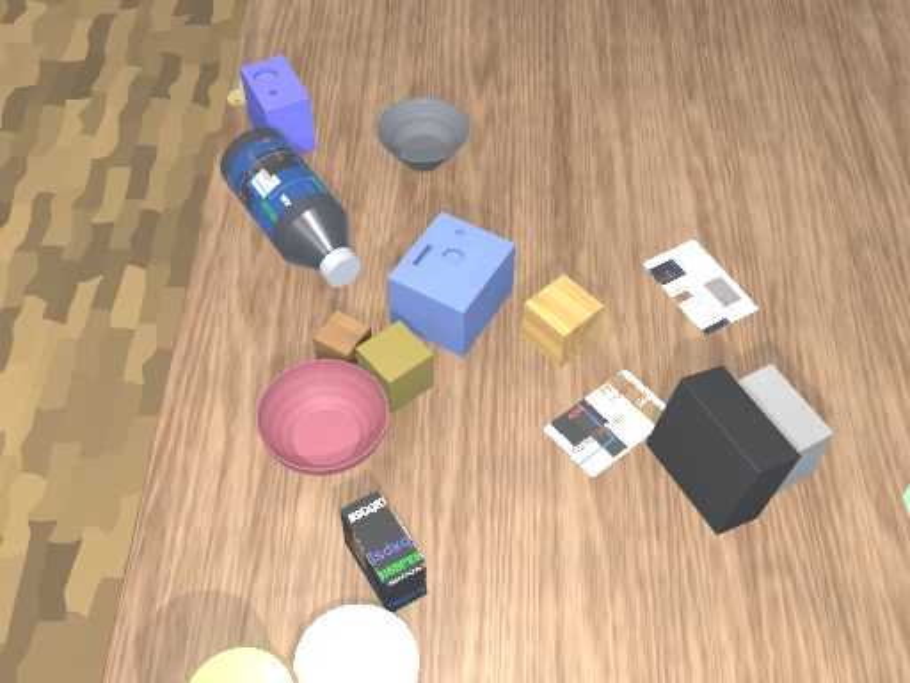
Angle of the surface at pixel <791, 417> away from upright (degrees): 90
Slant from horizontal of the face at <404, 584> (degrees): 89
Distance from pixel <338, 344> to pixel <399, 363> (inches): 2.1
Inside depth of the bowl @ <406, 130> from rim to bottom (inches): 1.1
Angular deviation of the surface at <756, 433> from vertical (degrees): 75
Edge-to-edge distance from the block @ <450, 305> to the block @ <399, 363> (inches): 0.8
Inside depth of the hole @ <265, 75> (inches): 0.2
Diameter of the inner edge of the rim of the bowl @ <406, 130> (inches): 3.1
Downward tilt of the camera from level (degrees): 53
